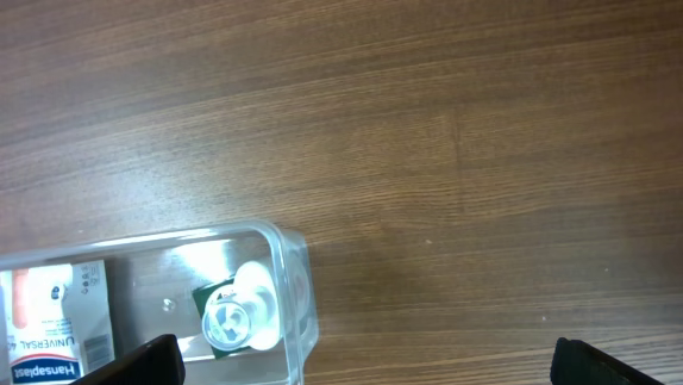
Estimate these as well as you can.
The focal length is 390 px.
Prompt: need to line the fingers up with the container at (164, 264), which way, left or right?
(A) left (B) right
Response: A

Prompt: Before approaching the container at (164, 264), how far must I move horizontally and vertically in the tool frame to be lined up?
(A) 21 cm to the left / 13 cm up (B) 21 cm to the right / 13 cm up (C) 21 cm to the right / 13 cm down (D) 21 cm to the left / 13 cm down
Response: D

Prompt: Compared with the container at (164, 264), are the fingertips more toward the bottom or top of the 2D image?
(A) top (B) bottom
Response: B

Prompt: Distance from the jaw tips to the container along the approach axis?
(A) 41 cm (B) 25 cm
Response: B

